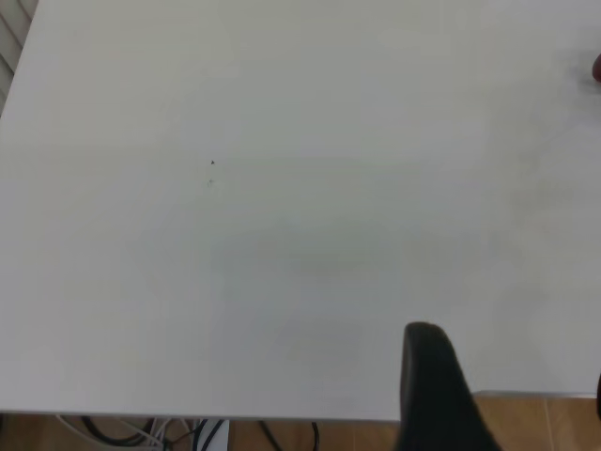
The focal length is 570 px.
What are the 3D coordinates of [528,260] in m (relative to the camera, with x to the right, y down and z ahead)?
(0.195, 0.025, 0.510)

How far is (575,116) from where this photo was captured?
1.901ft

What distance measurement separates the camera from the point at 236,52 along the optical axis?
2.062 feet

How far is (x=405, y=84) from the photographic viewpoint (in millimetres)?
604

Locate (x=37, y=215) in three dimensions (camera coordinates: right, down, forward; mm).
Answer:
(-252, -16, 542)

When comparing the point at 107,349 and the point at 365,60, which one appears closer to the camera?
the point at 107,349

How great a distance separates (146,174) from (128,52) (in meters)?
0.162

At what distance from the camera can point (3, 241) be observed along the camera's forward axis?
1.742 ft

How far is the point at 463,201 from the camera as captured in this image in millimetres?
539

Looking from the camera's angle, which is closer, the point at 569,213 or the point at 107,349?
the point at 107,349

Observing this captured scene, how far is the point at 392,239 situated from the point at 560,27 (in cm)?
32.4

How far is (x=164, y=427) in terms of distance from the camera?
3.831 feet

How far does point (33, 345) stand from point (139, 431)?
76.3cm

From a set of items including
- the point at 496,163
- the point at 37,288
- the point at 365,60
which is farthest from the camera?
the point at 365,60

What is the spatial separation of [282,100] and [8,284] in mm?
312

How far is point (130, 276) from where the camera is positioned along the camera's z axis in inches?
20.14

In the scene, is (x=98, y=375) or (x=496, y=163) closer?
(x=98, y=375)

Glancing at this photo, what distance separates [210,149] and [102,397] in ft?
0.818

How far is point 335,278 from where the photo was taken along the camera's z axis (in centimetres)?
50.7

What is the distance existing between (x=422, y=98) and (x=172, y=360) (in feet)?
1.166

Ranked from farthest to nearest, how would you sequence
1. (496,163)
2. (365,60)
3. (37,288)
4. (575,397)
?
(365,60)
(496,163)
(37,288)
(575,397)

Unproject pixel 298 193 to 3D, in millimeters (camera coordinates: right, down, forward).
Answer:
(-8, -38, 547)

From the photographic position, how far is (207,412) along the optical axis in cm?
45.7
